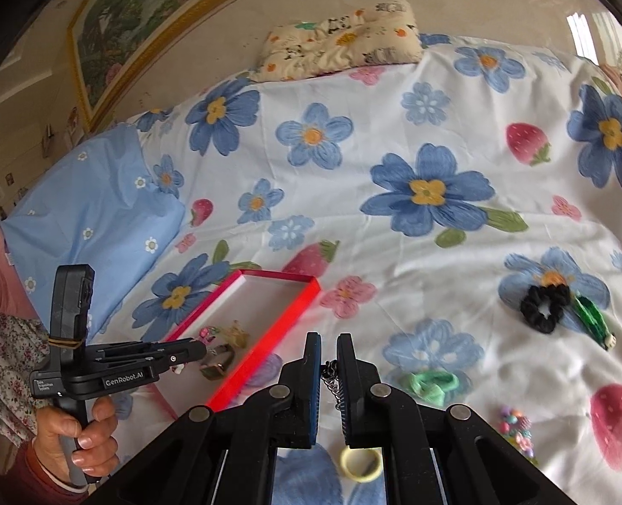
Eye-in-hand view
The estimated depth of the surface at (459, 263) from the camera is 0.33 metres.
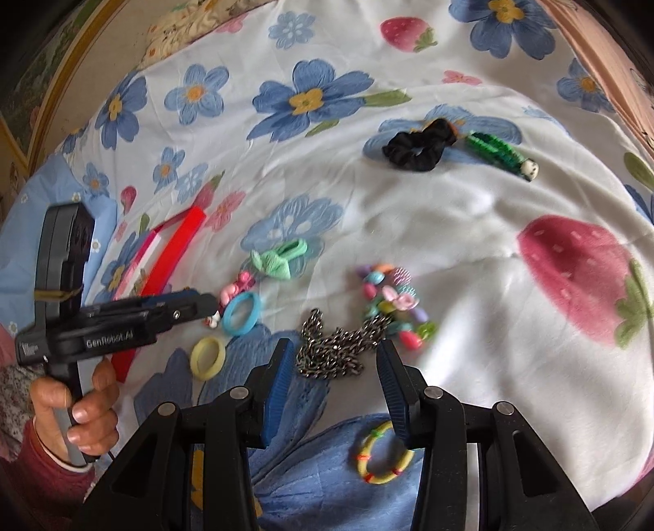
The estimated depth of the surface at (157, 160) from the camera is 0.54 metres.
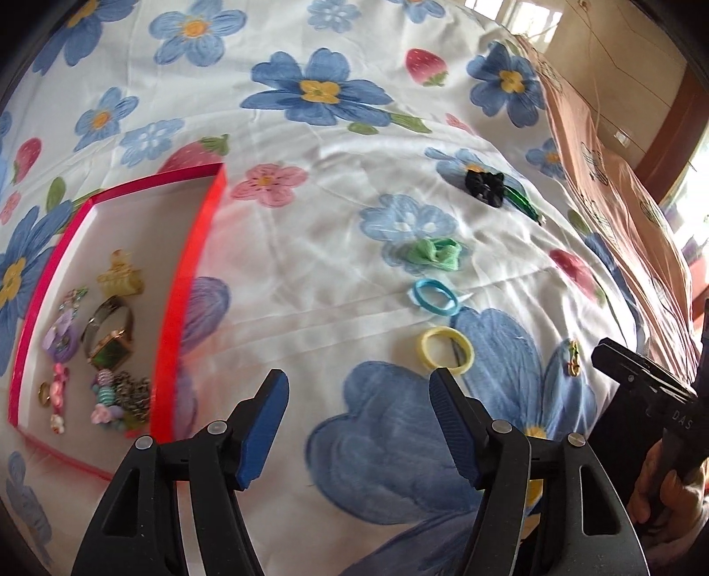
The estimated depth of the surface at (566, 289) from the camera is 0.25 metres.
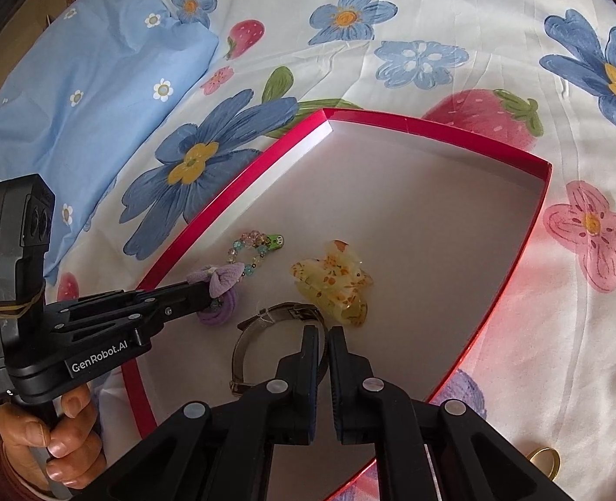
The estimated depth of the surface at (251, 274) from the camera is 0.19 metres.
